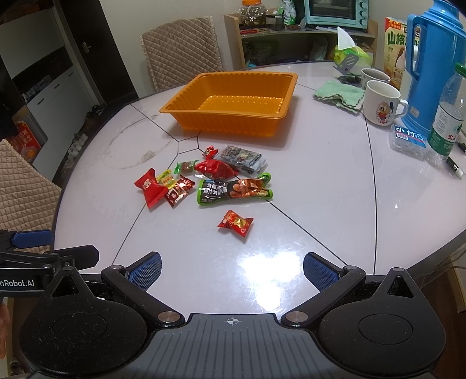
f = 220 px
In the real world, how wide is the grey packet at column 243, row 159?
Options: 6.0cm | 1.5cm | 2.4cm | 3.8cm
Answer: 3.8cm
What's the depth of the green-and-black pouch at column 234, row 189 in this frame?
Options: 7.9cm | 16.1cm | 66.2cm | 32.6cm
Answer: 32.6cm
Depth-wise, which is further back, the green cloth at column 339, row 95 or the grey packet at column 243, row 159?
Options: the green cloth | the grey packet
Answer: the green cloth
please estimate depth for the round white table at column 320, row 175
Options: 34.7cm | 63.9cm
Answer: 34.7cm
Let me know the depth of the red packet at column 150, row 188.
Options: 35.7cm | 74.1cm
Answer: 35.7cm
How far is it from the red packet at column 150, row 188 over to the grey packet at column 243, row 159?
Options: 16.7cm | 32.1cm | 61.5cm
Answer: 16.7cm
